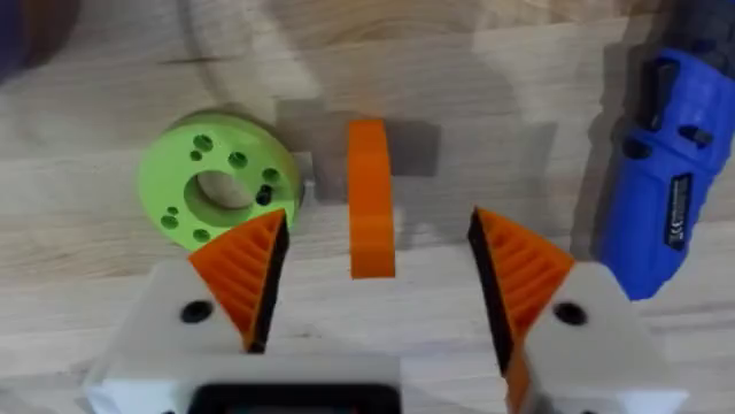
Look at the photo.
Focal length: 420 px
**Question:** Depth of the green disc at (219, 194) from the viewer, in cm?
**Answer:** Estimated at 25.6cm.

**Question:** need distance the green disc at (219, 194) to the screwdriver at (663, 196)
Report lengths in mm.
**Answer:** 250mm or so.

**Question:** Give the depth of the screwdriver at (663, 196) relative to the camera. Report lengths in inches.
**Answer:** Close to 8.8in.

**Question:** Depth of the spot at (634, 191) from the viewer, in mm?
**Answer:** 230mm or so.

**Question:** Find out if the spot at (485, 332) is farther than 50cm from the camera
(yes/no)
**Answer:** no

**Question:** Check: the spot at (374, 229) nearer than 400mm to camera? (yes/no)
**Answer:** yes

